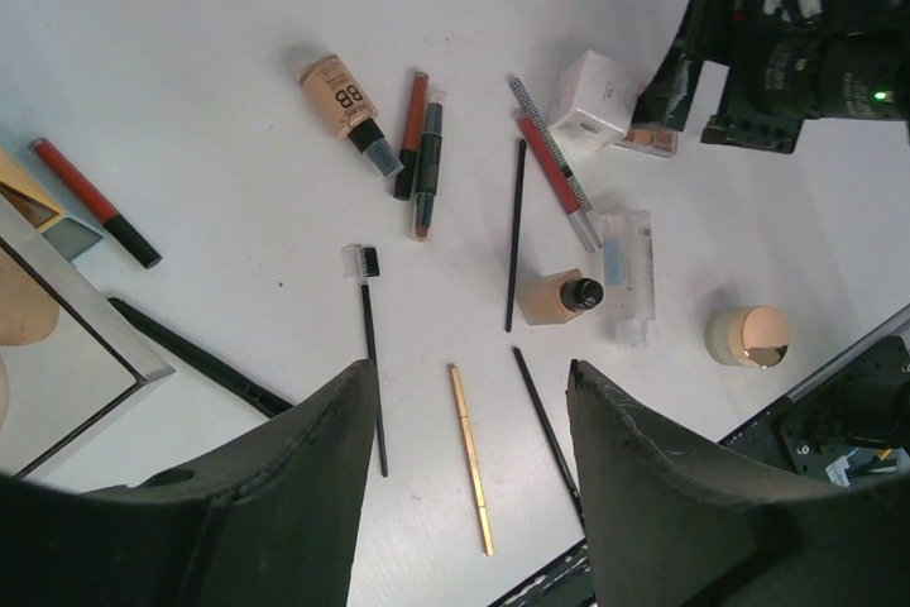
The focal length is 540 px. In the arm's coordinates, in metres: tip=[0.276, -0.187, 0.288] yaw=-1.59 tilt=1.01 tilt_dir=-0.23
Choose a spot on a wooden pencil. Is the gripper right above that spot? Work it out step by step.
Wooden pencil: pixel (468, 440)
Going straight down, the gripper lands at: (359, 361)
Offset right in the picture ≈ 0.086 m
Offset up in the picture ≈ -0.064 m
Picture right, in the arm's axes = (cos(yaw), sin(yaw)) = (cos(-1.59), sin(-1.59)) = (-0.019, -1.000)
Picture up, in the arm's axes = (-sin(yaw), cos(yaw)) = (1.000, -0.019)
Move = offset right * picture right + offset up * picture up = 0.086 * (-0.019, -1.000) + (-0.064) * (1.000, -0.019) = (-0.066, -0.085) m
New position = tip + move = (0.276, -0.187) + (-0.066, -0.085) = (0.210, -0.272) m
Distance to move = sqrt((-0.066)^2 + (-0.085)^2) = 0.108 m
Lined up (within 0.02 m)? 0.108 >= 0.02, so no
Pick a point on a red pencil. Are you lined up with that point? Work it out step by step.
Red pencil: pixel (92, 200)
Going straight down, the gripper lands at: (359, 361)
Offset right in the picture ≈ -0.178 m
Offset up in the picture ≈ 0.108 m
Picture right, in the arm's axes = (cos(yaw), sin(yaw)) = (cos(-1.59), sin(-1.59)) = (-0.019, -1.000)
Picture up, in the arm's axes = (-sin(yaw), cos(yaw)) = (1.000, -0.019)
Move = offset right * picture right + offset up * picture up = -0.178 * (-0.019, -1.000) + 0.108 * (1.000, -0.019) = (0.111, 0.176) m
New position = tip + move = (0.276, -0.187) + (0.111, 0.176) = (0.387, -0.011) m
Distance to move = sqrt(0.111^2 + 0.176^2) = 0.208 m
Lined up (within 0.02 m)? 0.208 >= 0.02, so no
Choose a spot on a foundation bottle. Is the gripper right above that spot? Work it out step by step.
Foundation bottle: pixel (558, 297)
Going straight down, the gripper lands at: (359, 361)
Offset right in the picture ≈ 0.135 m
Offset up in the picture ≈ 0.046 m
Picture right, in the arm's axes = (cos(yaw), sin(yaw)) = (cos(-1.59), sin(-1.59)) = (-0.019, -1.000)
Picture up, in the arm's axes = (-sin(yaw), cos(yaw)) = (1.000, -0.019)
Move = offset right * picture right + offset up * picture up = 0.135 * (-0.019, -1.000) + 0.046 * (1.000, -0.019) = (0.043, -0.136) m
New position = tip + move = (0.276, -0.187) + (0.043, -0.136) = (0.319, -0.323) m
Distance to move = sqrt(0.043^2 + (-0.136)^2) = 0.143 m
Lined up (within 0.02 m)? 0.143 >= 0.02, so no
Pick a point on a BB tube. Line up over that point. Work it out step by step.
BB tube: pixel (345, 101)
Going straight down, the gripper lands at: (359, 361)
Offset right in the picture ≈ -0.018 m
Offset up in the picture ≈ 0.187 m
Picture right, in the arm's axes = (cos(yaw), sin(yaw)) = (cos(-1.59), sin(-1.59)) = (-0.019, -1.000)
Picture up, in the arm's axes = (-sin(yaw), cos(yaw)) = (1.000, -0.019)
Move = offset right * picture right + offset up * picture up = -0.018 * (-0.019, -1.000) + 0.187 * (1.000, -0.019) = (0.187, 0.014) m
New position = tip + move = (0.276, -0.187) + (0.187, 0.014) = (0.463, -0.173) m
Distance to move = sqrt(0.187^2 + 0.014^2) = 0.188 m
Lined up before the move (within 0.02 m)? 0.188 >= 0.02, so no
